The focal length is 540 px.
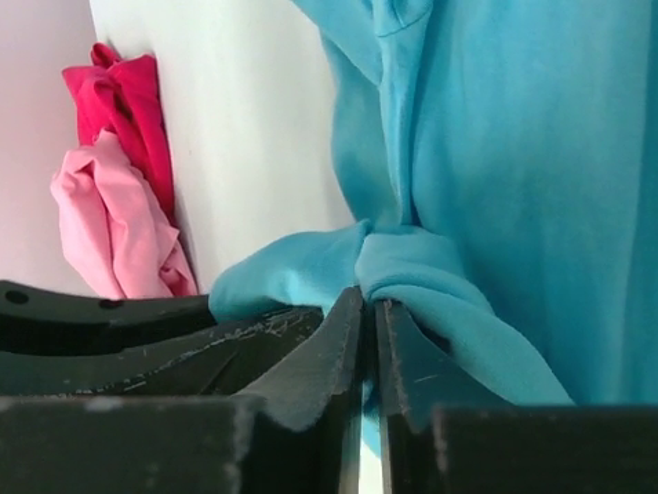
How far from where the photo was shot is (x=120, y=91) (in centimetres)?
39.1

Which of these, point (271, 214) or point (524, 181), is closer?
point (524, 181)

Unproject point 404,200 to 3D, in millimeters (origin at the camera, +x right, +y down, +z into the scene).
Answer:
(27, -16, 193)

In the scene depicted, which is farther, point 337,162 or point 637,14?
point 337,162

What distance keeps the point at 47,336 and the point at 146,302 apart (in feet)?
0.124

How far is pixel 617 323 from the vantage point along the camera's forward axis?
14.5cm

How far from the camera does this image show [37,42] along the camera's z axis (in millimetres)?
700

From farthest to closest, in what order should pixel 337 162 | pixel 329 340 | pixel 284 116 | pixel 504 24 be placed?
pixel 284 116
pixel 337 162
pixel 504 24
pixel 329 340

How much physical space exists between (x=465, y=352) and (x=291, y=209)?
0.182 m

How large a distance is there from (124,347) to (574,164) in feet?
0.584

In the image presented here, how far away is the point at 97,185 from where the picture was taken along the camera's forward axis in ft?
1.362

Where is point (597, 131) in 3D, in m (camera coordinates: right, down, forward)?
(0.069, -0.030, 0.134)

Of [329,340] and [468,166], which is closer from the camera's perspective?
[329,340]

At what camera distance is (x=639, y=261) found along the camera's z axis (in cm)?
13.9

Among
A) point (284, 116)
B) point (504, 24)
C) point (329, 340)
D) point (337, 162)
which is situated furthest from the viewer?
point (284, 116)

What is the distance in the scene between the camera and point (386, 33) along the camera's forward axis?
6.87 inches

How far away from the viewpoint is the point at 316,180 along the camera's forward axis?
27.1cm

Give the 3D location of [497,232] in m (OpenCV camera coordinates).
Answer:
(0.054, -0.005, 0.169)

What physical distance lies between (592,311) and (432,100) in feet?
0.272

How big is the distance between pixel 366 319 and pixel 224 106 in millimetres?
236

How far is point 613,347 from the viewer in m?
0.148

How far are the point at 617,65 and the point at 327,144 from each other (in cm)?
14.3

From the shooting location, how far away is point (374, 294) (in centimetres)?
14.1
